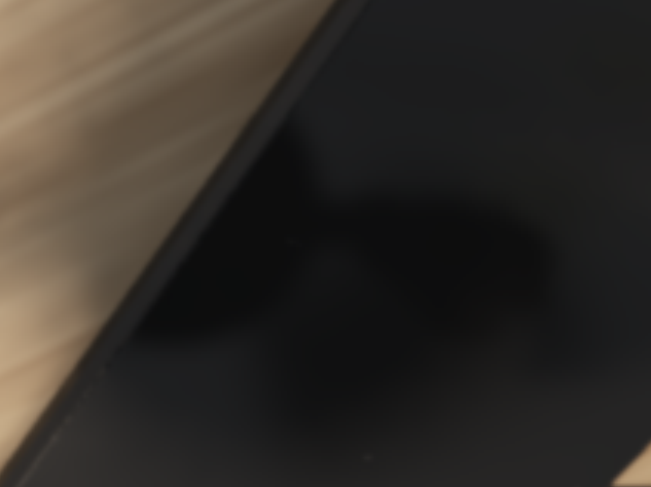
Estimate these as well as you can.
(1) depth of the point at <10, 217>
Answer in a sentence.
Solution: The estimated depth of the point at <10, 217> from the camera is 11.6 cm.
(2) distance from the phone at <476, 235> to the point at <436, 155>? Answer in a sentence.
Solution: The point at <436, 155> lies at a distance from the phone at <476, 235> of about 1.2 cm.
(3) Let me know the depth of the point at <436, 155>. Answer in a sentence.
Solution: Relative to the camera, the point at <436, 155> sits at a depth of 11.6 cm.
(4) Tell me the distance between the camera and the phone at <476, 235>. Answer in a sentence.
Solution: From the viewpoint of this photo, the phone at <476, 235> is 12.1 cm away.
